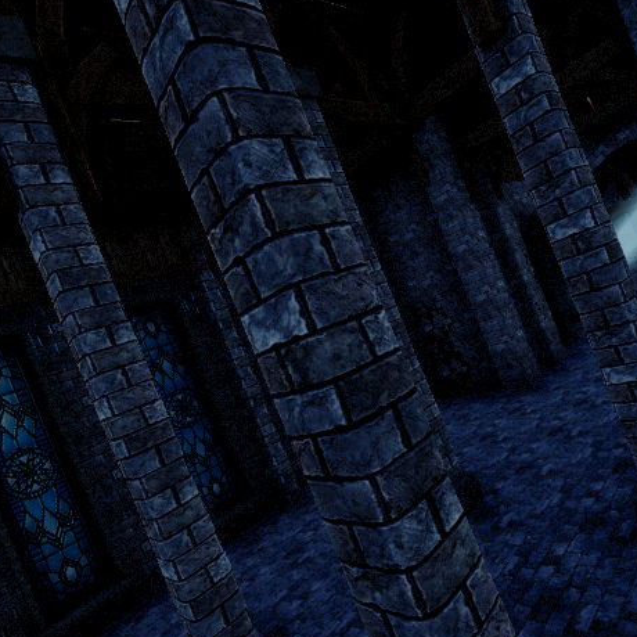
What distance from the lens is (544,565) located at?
4.84 meters

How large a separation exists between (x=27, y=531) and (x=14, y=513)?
1.24 feet

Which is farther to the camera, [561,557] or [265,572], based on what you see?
[265,572]

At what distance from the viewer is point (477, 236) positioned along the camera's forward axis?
12.3m

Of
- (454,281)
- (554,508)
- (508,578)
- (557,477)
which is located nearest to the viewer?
(508,578)

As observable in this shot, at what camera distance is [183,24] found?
6.01 feet

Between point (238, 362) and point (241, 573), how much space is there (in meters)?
4.48

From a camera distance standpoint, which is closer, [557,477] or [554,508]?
[554,508]

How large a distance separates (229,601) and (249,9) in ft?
15.1

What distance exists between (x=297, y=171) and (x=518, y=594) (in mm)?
4987

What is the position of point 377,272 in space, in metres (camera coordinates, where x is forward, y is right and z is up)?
(6.91, 0.92, 0.70)

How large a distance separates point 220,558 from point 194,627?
0.61 m

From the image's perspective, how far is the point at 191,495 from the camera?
4.20 meters

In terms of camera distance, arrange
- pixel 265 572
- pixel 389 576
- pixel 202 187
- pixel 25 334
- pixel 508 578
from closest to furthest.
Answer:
pixel 389 576 → pixel 202 187 → pixel 508 578 → pixel 265 572 → pixel 25 334

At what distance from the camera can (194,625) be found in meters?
3.94

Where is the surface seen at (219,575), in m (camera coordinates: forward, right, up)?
(4.12, -0.95, -2.47)

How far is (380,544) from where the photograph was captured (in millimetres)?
1748

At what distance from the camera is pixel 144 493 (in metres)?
4.00

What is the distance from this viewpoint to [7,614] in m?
6.84

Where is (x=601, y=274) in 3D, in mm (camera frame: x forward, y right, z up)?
(4473, 2861, 430)

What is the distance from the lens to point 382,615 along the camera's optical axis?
184cm

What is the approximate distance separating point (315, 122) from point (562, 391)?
8.43 meters

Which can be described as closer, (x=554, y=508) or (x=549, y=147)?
(x=549, y=147)
